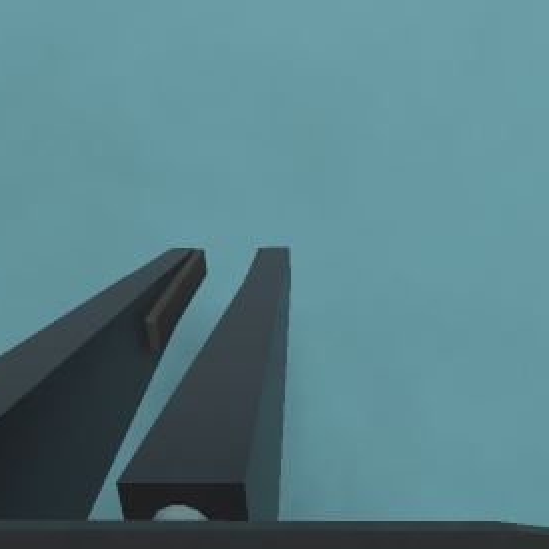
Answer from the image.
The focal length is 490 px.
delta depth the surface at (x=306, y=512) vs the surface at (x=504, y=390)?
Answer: 3.8 cm.
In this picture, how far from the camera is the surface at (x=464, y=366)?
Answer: 16.6 cm.
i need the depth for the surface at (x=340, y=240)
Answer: 15.3 cm.
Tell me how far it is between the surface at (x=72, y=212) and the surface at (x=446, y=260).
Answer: 12.0 cm.
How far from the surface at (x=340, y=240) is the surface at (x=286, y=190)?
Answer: 2.3 cm.
